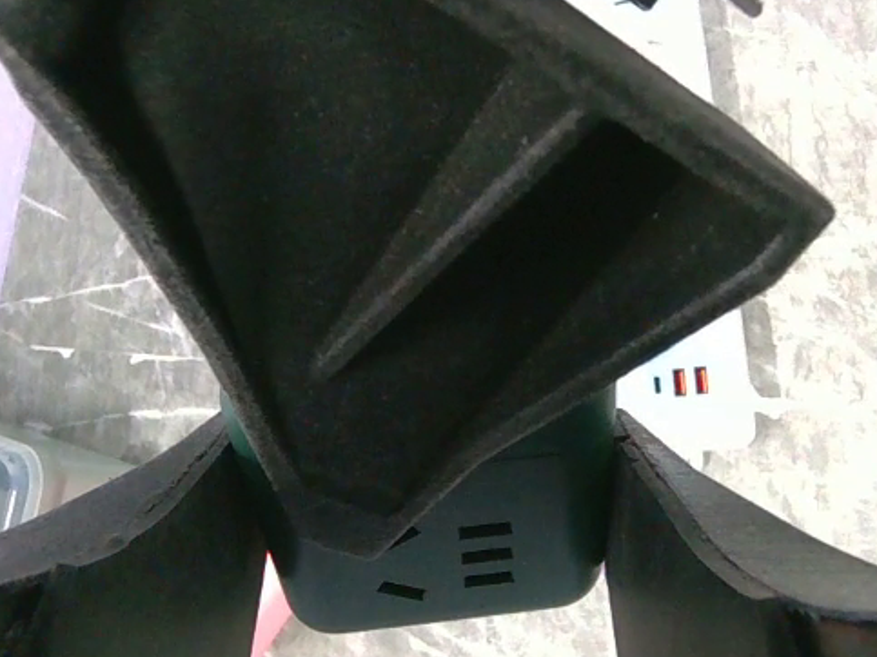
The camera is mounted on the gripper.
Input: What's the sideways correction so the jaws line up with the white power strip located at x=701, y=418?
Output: Right by 11.1 cm
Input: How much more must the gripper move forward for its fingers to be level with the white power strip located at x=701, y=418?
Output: 11.9 cm
